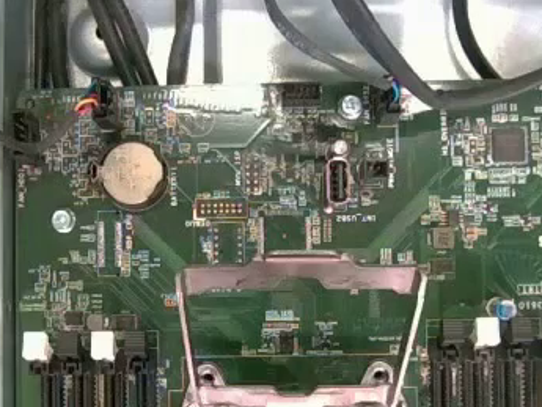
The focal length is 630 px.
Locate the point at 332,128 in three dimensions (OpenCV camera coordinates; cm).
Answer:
(2.0, -2.4, 20.9)

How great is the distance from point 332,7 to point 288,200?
0.074m

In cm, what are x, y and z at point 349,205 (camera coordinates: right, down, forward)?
(2.6, 0.1, 20.5)

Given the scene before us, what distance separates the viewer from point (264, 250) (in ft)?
0.653

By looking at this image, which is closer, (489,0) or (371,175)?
(371,175)

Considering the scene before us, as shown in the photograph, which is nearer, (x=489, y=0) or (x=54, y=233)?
(x=54, y=233)

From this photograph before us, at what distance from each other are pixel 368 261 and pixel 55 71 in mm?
128

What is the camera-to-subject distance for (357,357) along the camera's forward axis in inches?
7.76

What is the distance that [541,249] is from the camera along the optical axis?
0.203 meters

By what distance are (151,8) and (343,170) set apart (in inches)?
3.79

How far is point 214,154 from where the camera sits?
8.18 inches

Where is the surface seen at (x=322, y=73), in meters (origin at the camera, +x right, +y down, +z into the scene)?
(0.018, -0.045, 0.224)

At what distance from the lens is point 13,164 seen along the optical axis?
20.6cm

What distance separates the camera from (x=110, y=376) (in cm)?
19.3

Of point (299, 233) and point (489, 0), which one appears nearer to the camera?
point (299, 233)

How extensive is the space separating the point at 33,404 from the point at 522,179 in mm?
174

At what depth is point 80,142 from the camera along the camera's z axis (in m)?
0.208

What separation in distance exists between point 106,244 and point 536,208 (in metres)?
0.141

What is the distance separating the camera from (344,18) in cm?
16.3

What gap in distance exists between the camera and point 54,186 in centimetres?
20.6

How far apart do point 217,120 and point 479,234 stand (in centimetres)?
9.3
